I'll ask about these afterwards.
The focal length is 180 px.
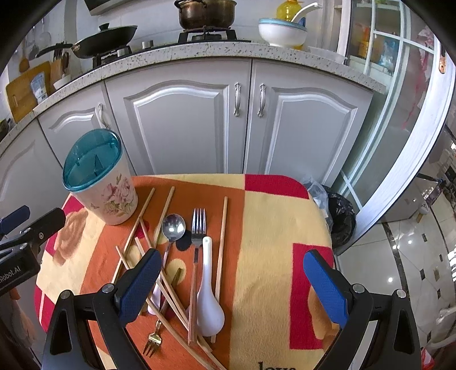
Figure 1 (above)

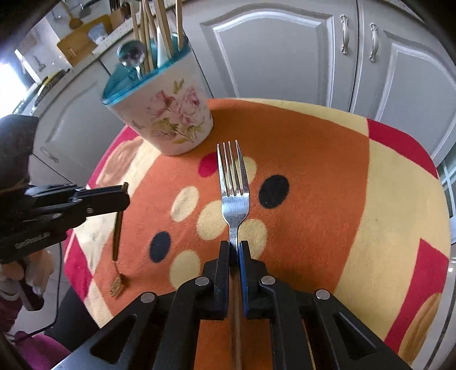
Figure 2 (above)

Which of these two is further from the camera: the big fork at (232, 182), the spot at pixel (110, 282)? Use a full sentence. Comparing how far the big fork at (232, 182) and the spot at pixel (110, 282) are from the camera, the farther is the spot at pixel (110, 282).
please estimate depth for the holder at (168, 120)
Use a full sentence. The holder at (168, 120) appears at a camera distance of 0.160 metres.
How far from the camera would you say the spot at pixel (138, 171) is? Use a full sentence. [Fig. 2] Seen from the camera, the spot at pixel (138, 171) lies at a depth of 0.230 metres.
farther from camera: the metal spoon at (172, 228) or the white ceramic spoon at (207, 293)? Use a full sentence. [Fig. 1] Comparing the metal spoon at (172, 228) with the white ceramic spoon at (207, 293), the object at greater depth is the metal spoon.
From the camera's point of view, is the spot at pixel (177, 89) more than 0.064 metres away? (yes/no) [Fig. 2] Yes
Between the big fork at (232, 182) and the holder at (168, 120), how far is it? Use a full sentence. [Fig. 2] The distance separating the holder at (168, 120) and the big fork at (232, 182) is roughly 0.097 metres.
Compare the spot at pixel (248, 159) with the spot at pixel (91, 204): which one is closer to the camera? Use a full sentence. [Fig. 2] In the depth comparison of the spot at pixel (248, 159) and the spot at pixel (91, 204), the closer one is the spot at pixel (91, 204).
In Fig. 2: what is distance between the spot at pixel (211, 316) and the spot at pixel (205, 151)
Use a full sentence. Taking depth into account, the spot at pixel (211, 316) and the spot at pixel (205, 151) are 0.179 metres apart.
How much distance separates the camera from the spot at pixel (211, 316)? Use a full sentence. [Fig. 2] The spot at pixel (211, 316) sits 0.065 metres from the camera.
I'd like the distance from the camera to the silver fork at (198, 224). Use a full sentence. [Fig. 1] The silver fork at (198, 224) appears at a camera distance of 0.276 metres.
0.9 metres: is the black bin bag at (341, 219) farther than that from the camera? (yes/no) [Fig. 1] No
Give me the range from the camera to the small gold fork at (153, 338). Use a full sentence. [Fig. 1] The camera is separated from the small gold fork at (153, 338) by 0.166 metres.
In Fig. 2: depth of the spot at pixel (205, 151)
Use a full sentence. The depth at the spot at pixel (205, 151) is 0.204 metres.
